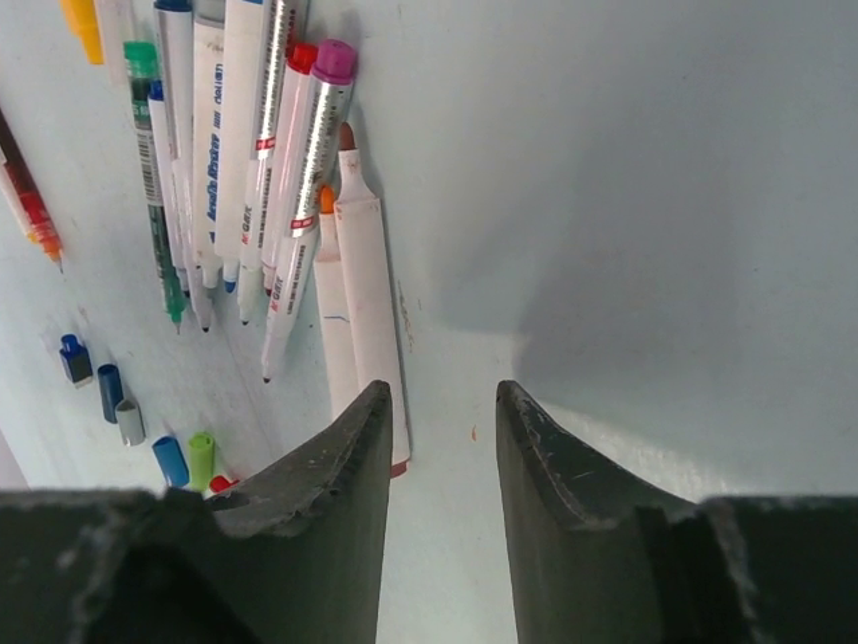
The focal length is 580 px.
fingers to the dark blue cap at (166, 448) forward along the gripper's axis: 73 mm
the green cap at (138, 50) left or right of hand: left
range to the grey cap at (130, 425) from gripper tips: 288 mm
viewer distance to the green cap at (138, 50): 198 mm
